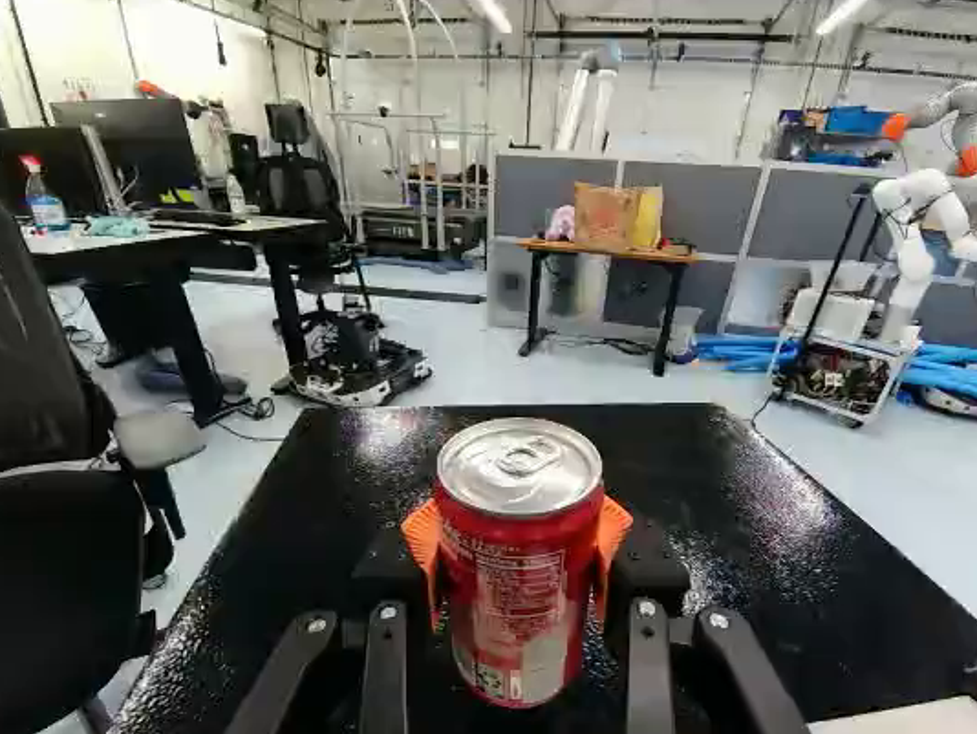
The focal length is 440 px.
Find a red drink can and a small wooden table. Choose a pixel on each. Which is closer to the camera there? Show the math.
Red drink can: pixel (513, 588), depth: about 14.7 cm
Small wooden table: pixel (621, 253), depth: about 229.7 cm
Comparison: 14.7 < 229.7
Answer: red drink can
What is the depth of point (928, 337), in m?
2.87
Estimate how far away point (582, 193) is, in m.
2.29
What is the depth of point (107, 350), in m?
2.55
